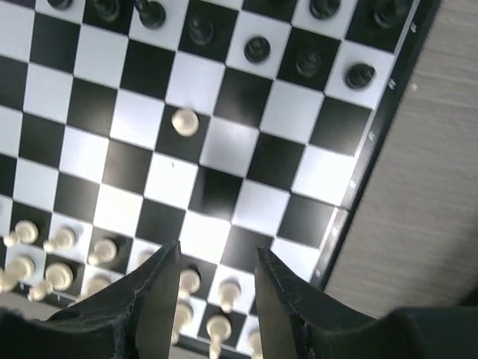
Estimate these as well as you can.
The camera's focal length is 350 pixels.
Tell me whether the jaws would still fall short of the small black pawn seen at column 257, row 49 once pushed 0.06 m along their axis.
Yes
am I lined up on the small black pawn seen at column 257, row 49 to within 0.02 m
No
